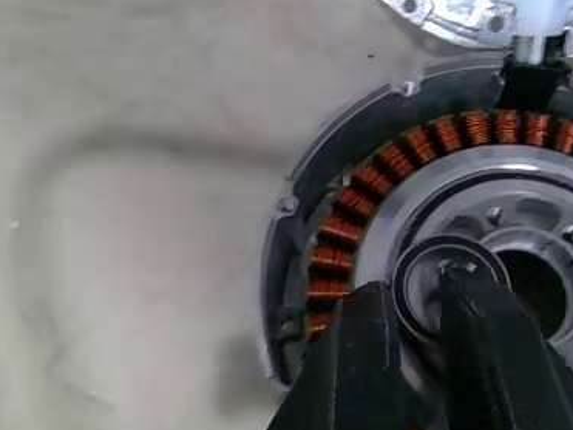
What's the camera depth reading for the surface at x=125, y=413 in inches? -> Close to 4 inches.
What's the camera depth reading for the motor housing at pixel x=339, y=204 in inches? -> Close to 4 inches.
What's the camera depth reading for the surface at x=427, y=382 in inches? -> Close to 4 inches.
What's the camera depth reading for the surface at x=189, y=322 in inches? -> Close to 4 inches.
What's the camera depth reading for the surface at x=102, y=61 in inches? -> Close to 5 inches.
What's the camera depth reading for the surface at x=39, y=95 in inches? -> Close to 5 inches.
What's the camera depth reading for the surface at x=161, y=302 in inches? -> The camera is 5 inches from the surface at x=161, y=302.
